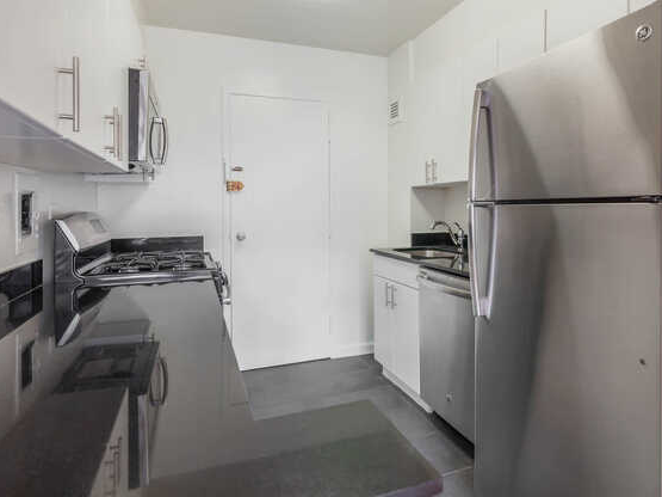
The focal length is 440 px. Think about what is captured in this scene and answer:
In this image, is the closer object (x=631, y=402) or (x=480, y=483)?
(x=631, y=402)

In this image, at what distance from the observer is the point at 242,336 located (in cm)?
328

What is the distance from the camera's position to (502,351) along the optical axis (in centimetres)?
160

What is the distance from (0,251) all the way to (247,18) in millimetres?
2121

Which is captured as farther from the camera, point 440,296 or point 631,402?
point 440,296

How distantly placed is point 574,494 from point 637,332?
57 centimetres

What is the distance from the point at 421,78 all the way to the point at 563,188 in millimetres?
1970

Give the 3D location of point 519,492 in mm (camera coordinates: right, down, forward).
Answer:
(675, 873, 1540)

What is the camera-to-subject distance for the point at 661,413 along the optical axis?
109cm

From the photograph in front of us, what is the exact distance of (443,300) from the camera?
2220mm

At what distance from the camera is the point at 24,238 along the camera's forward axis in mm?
1679

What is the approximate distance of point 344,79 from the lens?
3.47 m

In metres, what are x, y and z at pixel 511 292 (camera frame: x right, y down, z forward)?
(0.65, 0.16, 1.55)

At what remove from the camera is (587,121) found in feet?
4.11

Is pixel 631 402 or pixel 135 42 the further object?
pixel 135 42

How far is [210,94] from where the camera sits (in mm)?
3122

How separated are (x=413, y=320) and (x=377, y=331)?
0.58 m

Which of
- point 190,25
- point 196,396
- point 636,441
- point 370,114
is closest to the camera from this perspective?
point 196,396

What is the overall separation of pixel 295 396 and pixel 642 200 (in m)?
2.28

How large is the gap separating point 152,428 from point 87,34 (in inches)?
39.8

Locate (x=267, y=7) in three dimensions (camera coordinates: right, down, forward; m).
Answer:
(-0.39, -1.48, 2.72)

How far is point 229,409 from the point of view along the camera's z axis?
2.02ft

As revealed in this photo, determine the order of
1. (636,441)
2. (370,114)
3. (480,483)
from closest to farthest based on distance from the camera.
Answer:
1. (636,441)
2. (480,483)
3. (370,114)
